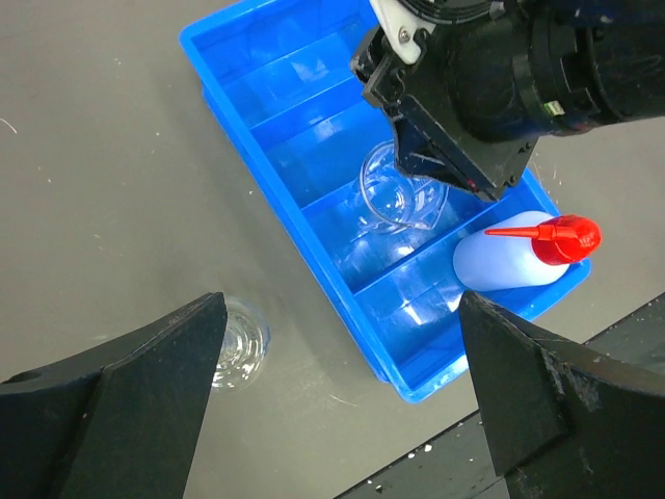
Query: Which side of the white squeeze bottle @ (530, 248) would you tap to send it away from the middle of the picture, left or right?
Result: left
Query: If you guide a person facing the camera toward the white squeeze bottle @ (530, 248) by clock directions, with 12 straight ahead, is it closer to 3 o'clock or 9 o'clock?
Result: 9 o'clock
